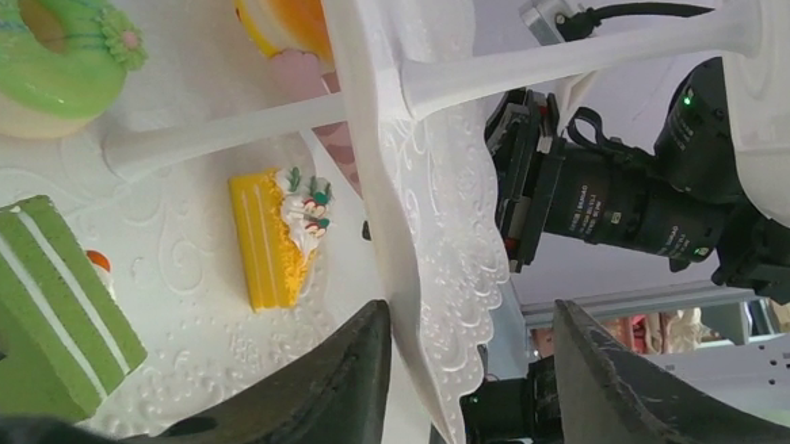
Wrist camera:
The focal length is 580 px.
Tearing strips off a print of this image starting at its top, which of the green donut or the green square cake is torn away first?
The green donut.
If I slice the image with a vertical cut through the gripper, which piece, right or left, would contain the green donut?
Left.
